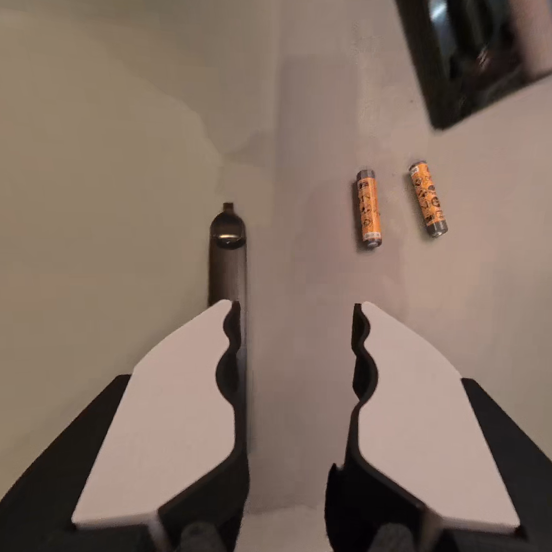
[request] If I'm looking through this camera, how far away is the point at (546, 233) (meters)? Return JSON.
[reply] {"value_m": 0.22}
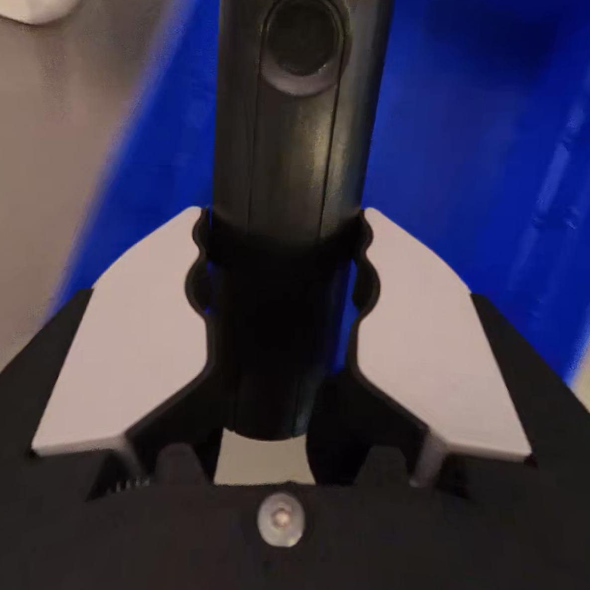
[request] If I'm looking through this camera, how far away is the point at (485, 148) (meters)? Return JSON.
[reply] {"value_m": 0.26}
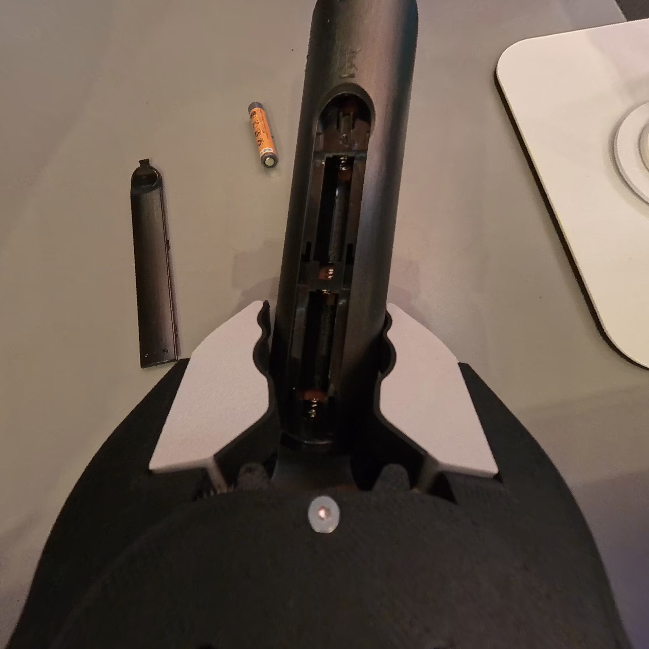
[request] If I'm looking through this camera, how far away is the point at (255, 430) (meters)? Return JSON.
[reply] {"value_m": 0.07}
